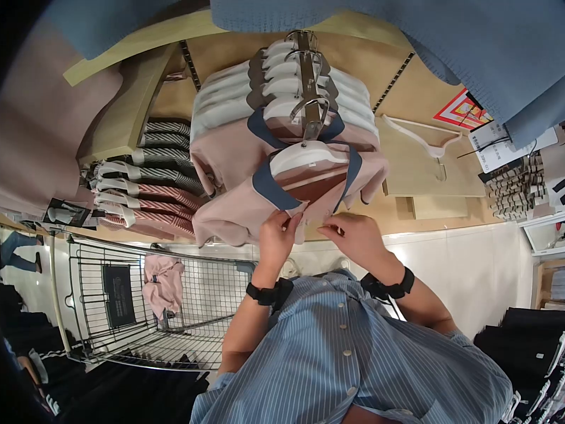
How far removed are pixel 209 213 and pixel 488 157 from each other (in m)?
0.428

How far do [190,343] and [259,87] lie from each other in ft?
3.133

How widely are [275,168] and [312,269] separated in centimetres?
120.7

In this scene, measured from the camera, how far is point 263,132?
401 millimetres

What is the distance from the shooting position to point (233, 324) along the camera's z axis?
37.4 centimetres

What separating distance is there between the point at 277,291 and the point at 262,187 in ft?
0.709

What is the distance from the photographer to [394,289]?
1.110 ft

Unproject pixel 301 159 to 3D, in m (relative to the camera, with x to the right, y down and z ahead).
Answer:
(0.027, -0.077, 0.314)

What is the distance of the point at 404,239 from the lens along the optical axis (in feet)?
4.777

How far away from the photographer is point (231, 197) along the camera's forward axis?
1.226ft

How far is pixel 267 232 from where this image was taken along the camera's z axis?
0.398 meters

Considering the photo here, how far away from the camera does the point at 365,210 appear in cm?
153.8

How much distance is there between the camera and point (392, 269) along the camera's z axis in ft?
1.096

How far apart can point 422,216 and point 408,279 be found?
1.327m

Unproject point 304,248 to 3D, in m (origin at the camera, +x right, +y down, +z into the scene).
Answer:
(0.144, 0.241, 1.412)

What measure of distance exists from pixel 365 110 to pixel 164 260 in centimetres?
100.2

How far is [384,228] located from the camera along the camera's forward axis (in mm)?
1501

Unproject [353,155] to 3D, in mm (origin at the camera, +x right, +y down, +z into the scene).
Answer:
(132, -106, 380)
